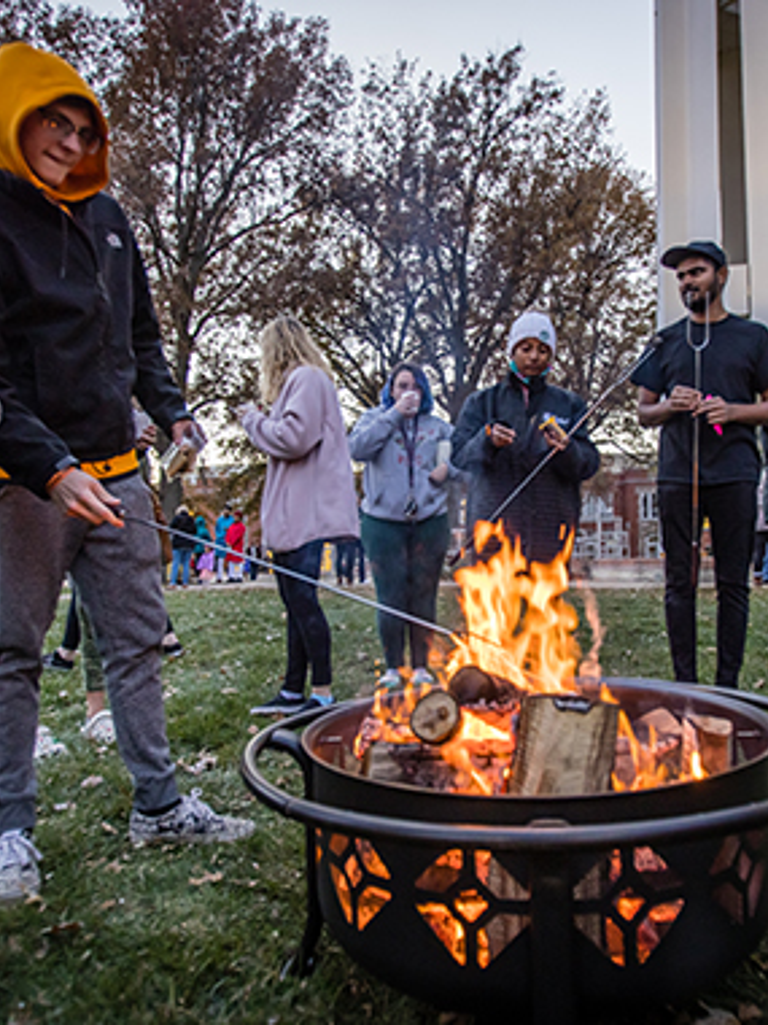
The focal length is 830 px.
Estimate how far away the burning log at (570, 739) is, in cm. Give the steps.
Opposite edges: (513, 750), (616, 750)
Physical span ≈ 21.5 cm
Apparent span = 616 − 513 = 103 px
Distance = focal length × physical span / apparent span = 830 × 21.5 / 103 = 173.3 cm
